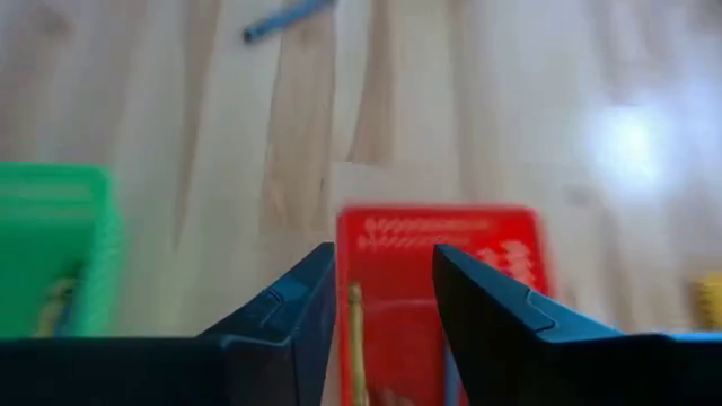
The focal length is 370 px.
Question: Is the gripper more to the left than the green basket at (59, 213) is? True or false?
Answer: False.

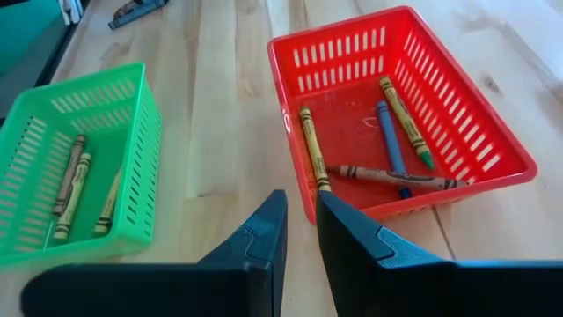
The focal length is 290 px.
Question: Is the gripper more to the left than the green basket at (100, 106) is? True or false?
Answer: False.

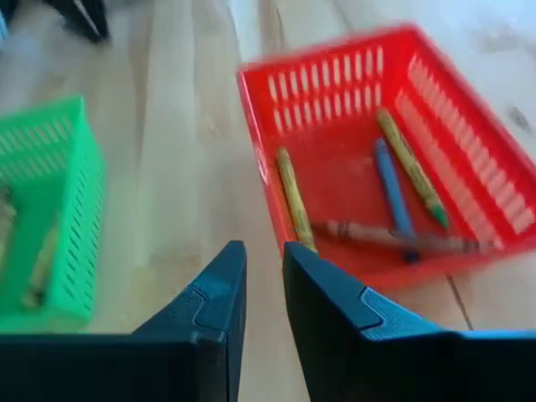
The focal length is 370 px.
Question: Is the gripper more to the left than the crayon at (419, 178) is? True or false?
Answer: True.

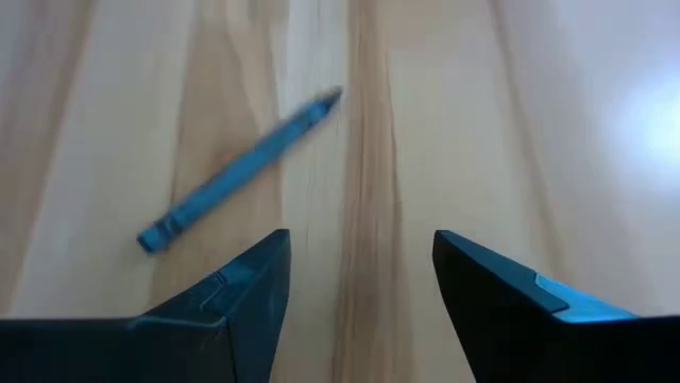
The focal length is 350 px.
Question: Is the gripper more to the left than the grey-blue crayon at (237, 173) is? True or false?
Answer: False.

